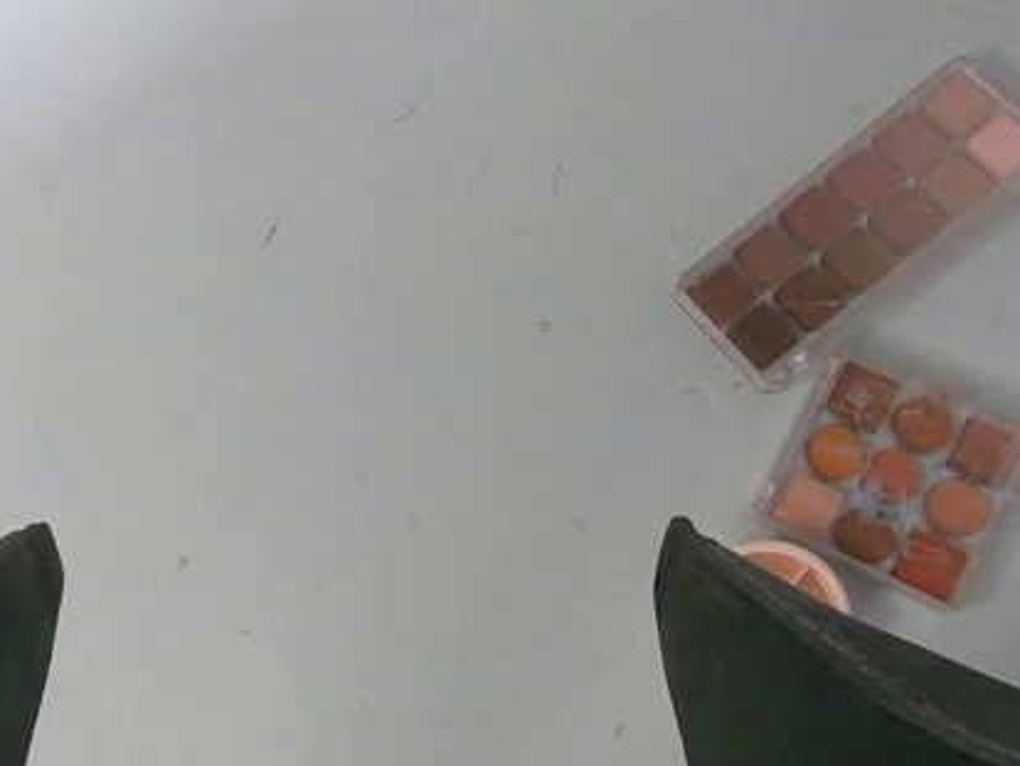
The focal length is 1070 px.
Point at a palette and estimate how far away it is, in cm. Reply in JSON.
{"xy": [866, 230], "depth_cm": 37.0}
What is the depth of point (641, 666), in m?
0.36
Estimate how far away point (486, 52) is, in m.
0.42
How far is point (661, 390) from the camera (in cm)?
37.8
